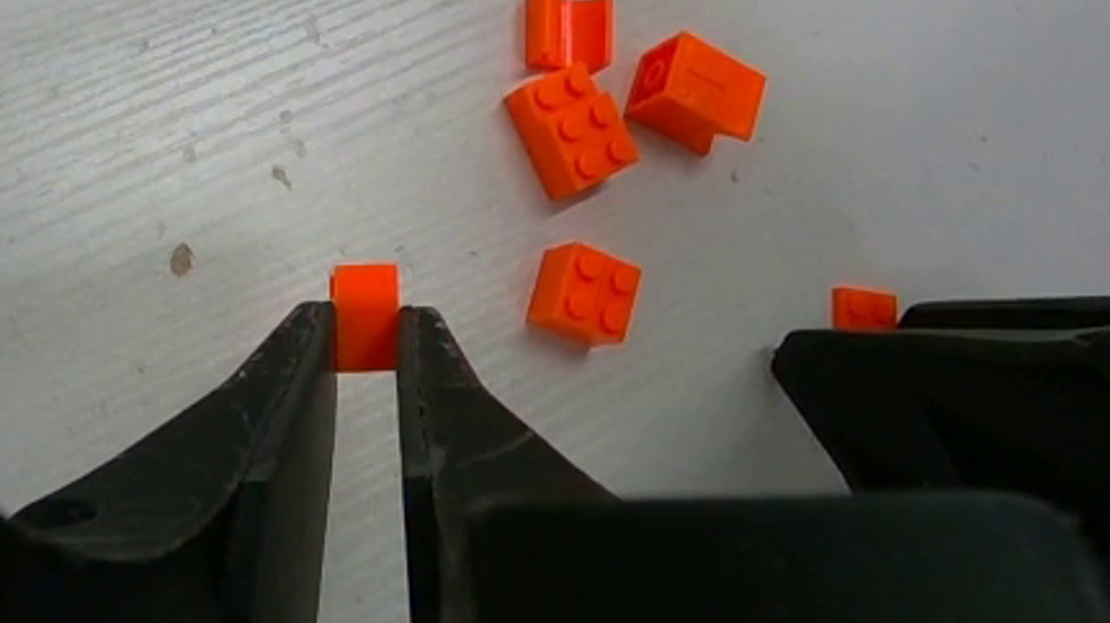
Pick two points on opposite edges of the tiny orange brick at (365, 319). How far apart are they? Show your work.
True span ≈ 1.6 cm
Endpoints: (365, 266), (365, 371)
Span in pixels = 371 - 266 = 105 px
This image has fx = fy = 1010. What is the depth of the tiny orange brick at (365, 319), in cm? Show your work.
Depth = focal length · true span / span in pixels = 1010 · 1.6 / 105 = 15.4 cm
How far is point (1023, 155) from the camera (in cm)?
26.1
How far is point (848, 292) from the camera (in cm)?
23.3
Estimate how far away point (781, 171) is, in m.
0.233
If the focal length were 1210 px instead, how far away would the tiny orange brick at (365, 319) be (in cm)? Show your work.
Depth = focal length · true span / span in pixels = 1210 · 1.6 / 105 = 18.4 cm
